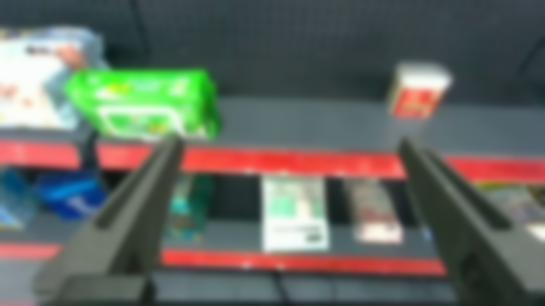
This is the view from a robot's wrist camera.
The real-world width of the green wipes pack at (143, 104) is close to 104 mm.
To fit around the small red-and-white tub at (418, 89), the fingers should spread 87 mm.
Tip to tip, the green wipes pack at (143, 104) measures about 203 mm.
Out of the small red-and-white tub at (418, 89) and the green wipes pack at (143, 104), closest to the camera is the green wipes pack.
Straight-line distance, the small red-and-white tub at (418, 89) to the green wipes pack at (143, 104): 440 mm.
